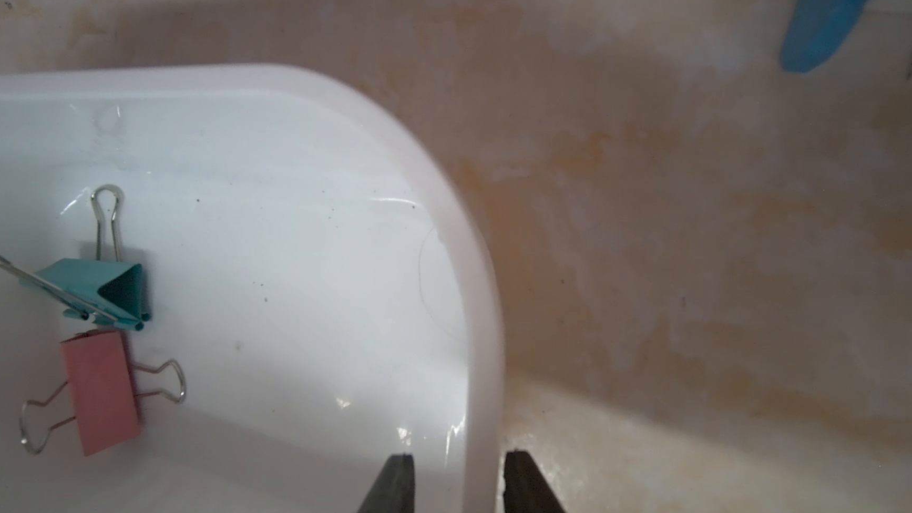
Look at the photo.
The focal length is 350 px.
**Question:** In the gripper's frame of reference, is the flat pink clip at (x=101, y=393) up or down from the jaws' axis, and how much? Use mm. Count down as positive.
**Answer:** 34

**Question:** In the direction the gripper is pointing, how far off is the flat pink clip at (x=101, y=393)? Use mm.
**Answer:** 67

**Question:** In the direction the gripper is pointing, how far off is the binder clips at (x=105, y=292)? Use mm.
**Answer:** 79

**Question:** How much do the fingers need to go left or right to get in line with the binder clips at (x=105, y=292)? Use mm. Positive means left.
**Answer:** 159

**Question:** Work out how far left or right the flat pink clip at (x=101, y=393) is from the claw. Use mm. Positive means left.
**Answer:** 171

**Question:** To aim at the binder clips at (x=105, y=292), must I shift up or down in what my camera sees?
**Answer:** up

